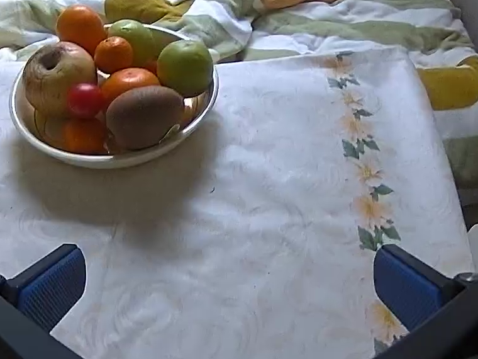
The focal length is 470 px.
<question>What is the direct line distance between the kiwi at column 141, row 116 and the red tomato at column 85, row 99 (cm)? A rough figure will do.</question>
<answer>Approx. 6 cm.</answer>
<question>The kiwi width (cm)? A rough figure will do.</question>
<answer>Approx. 6 cm.</answer>
